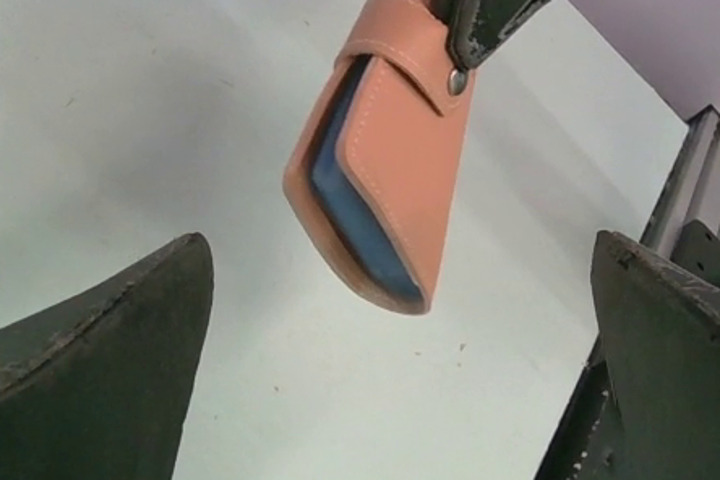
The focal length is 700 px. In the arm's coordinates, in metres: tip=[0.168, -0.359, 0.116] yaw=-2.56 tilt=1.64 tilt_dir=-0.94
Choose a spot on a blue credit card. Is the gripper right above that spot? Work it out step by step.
Blue credit card: pixel (367, 216)
Going straight down, the gripper lands at: (200, 431)
Gap right in the image ~ 0.002 m
Gap up in the image ~ 0.024 m
Image right, in the arm's axes = (cos(yaw), sin(yaw)) = (cos(-2.56), sin(-2.56)) = (-0.836, -0.549)
Image up, in the arm's axes = (-sin(yaw), cos(yaw)) = (0.549, -0.836)
Move = gap right * image right + gap up * image up = 0.002 * (-0.836, -0.549) + 0.024 * (0.549, -0.836) = (0.012, -0.021) m
New position = tip + move = (0.168, -0.359) + (0.012, -0.021) = (0.180, -0.380) m
Length of the move = sqrt(0.012**2 + (-0.021)**2) = 0.024 m
Lined up (within 0.02 m)? 0.024 >= 0.02, so no
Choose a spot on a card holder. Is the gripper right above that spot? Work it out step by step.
Card holder: pixel (407, 124)
Going straight down, the gripper lands at: (200, 431)
Gap right in the image ~ 0.005 m
Gap up in the image ~ 0.047 m
Image right, in the arm's axes = (cos(yaw), sin(yaw)) = (cos(-2.56), sin(-2.56)) = (-0.836, -0.549)
Image up, in the arm's axes = (-sin(yaw), cos(yaw)) = (0.549, -0.836)
Move = gap right * image right + gap up * image up = 0.005 * (-0.836, -0.549) + 0.047 * (0.549, -0.836) = (0.022, -0.042) m
New position = tip + move = (0.168, -0.359) + (0.022, -0.042) = (0.190, -0.401) m
Length of the move = sqrt(0.022**2 + (-0.042)**2) = 0.047 m
Lined up (within 0.02 m)? 0.047 >= 0.02, so no
